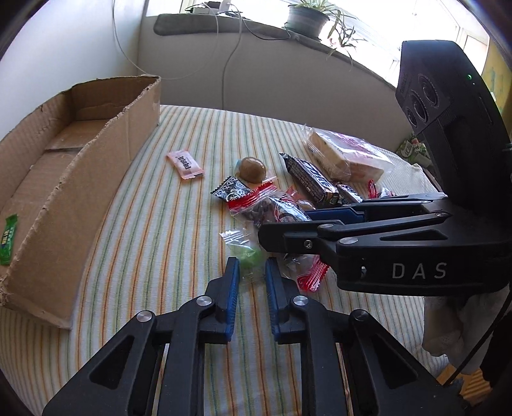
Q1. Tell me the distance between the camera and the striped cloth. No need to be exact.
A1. approx. 14 centimeters

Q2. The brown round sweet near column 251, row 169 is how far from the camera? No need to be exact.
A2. approx. 18 centimeters

